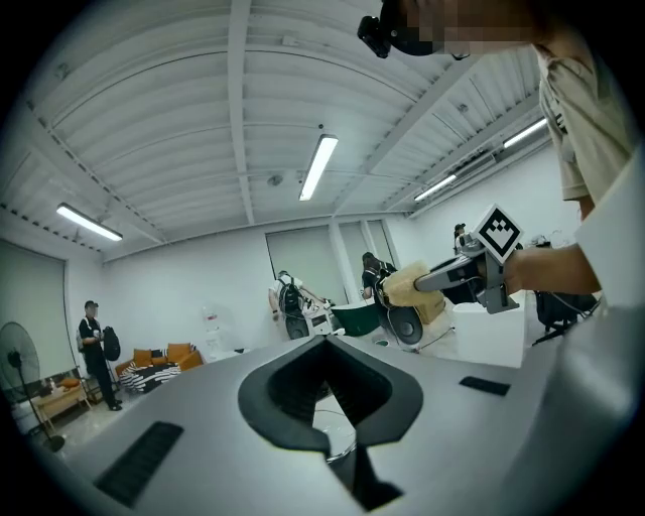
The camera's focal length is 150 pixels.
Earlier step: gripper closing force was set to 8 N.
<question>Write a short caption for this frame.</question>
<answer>Fisheye view of a white-walled room with several people and handheld gripper gear in use.</answer>
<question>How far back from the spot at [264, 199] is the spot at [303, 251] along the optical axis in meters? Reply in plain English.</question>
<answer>Along the optical axis, the spot at [303, 251] is offset behind the spot at [264, 199] by 0.92 metres.</answer>
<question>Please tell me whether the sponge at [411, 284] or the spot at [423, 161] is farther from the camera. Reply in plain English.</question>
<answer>Of the sponge at [411, 284] and the spot at [423, 161], the one with the larger depth is the spot at [423, 161].</answer>
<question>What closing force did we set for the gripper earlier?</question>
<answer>The closing force was set to 8 N.</answer>
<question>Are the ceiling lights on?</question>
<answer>Yes, they're lit.</answer>
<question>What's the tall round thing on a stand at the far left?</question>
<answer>A standing fan</answer>
